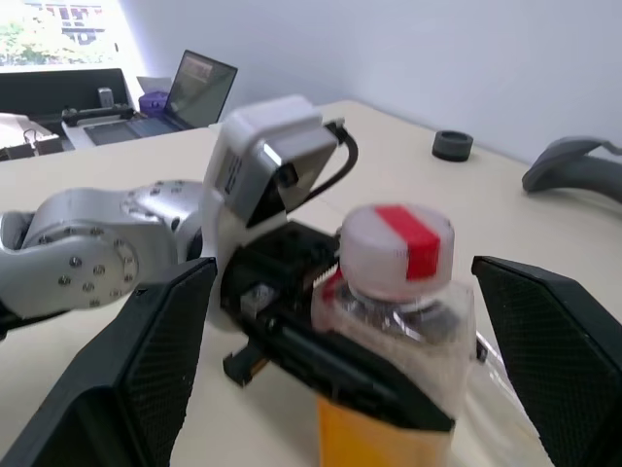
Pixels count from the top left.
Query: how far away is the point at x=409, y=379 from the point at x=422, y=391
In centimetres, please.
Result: 0.6 centimetres
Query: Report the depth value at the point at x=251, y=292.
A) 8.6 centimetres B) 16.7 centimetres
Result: B) 16.7 centimetres
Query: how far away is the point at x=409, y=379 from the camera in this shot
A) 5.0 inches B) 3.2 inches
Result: A) 5.0 inches
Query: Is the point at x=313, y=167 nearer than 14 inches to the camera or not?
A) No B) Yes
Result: B) Yes
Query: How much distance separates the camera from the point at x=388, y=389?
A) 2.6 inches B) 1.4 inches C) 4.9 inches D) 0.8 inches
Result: C) 4.9 inches
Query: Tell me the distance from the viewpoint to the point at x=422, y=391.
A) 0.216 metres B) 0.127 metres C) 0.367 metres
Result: B) 0.127 metres
